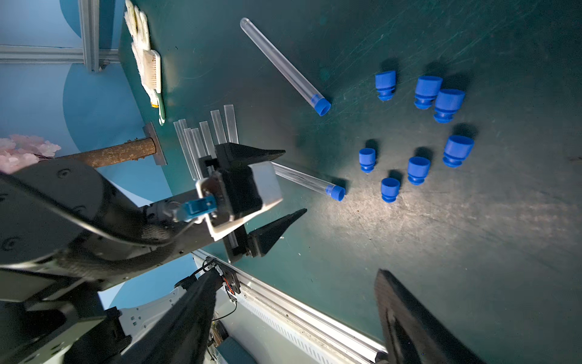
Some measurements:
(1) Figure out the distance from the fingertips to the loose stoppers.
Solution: 5.4 inches
